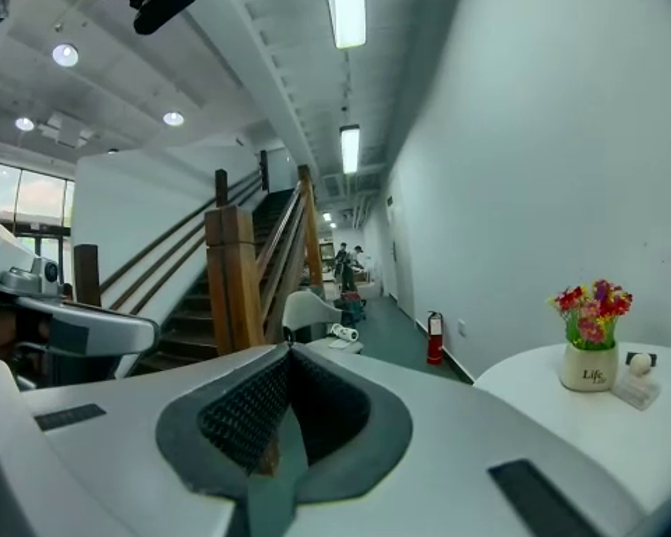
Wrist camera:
Query: Is the spot at pixel (179,342) located more distant from the camera compared to the spot at pixel (412,251)? Write 1 for yes and 0 for no.
Result: 0
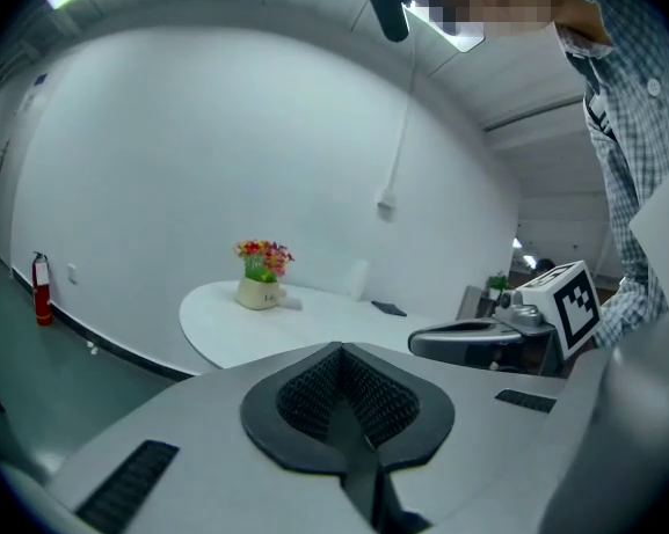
Query: Is the spot at pixel (239,213) located more distant from the camera compared to the spot at pixel (443,306)? Write 1 for yes and 0 for no.
Result: 0
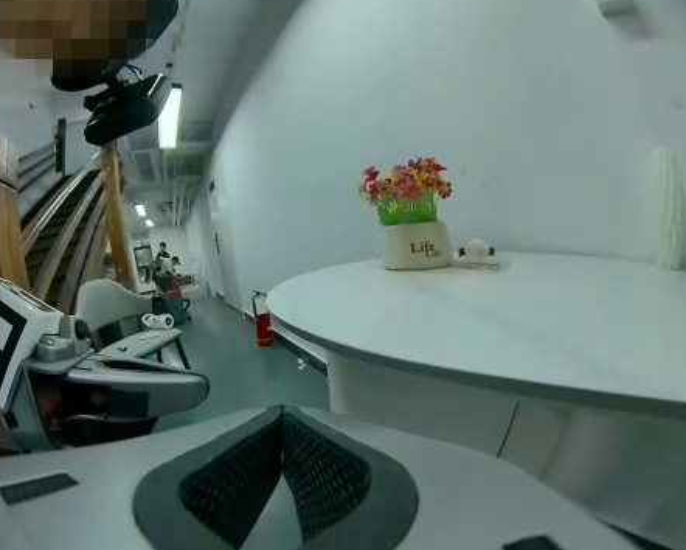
Query: Is the spot at pixel (165,205) located more distant from the camera compared to the spot at pixel (261,358)? Write 1 for yes and 0 for no.
Result: 1
